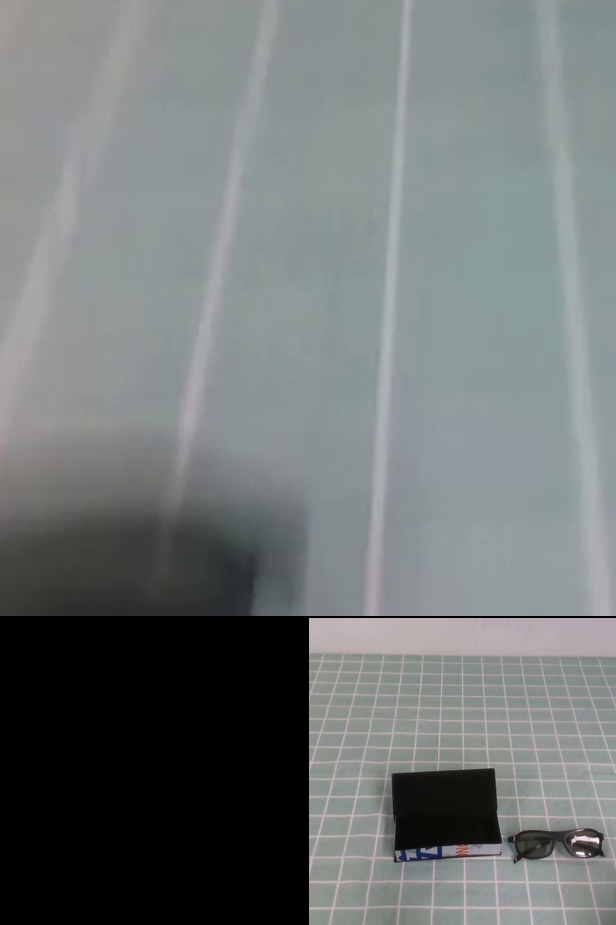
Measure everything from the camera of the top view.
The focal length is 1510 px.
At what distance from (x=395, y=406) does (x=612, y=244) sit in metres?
0.079

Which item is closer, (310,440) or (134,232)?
(310,440)

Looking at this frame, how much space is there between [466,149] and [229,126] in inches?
2.80

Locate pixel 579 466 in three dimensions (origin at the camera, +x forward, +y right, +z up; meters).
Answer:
(0.332, 0.060, -0.035)

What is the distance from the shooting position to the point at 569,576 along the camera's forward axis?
12.19 inches

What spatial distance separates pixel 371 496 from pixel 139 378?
70 mm

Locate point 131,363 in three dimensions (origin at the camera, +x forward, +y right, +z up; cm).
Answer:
(37.4, -4.2, -1.3)

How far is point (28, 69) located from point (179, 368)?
154 mm

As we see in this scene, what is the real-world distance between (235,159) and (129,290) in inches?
2.35

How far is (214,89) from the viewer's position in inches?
18.27

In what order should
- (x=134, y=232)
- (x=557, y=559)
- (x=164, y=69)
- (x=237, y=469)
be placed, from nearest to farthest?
(x=557, y=559), (x=237, y=469), (x=134, y=232), (x=164, y=69)

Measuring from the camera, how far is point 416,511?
1.075ft

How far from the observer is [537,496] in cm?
32.6

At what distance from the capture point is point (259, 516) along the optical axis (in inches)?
13.08

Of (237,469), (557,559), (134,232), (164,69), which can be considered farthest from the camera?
(164,69)

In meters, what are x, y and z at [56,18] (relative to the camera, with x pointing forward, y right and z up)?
(0.506, -0.082, 0.095)

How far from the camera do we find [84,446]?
1.165 feet

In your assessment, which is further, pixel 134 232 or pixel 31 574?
pixel 134 232

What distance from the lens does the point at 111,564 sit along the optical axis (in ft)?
1.069

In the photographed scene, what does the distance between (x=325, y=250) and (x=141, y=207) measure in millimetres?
56

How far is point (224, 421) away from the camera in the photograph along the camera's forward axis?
35.5 cm

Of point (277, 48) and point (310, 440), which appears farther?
point (277, 48)

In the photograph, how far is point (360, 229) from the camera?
404mm
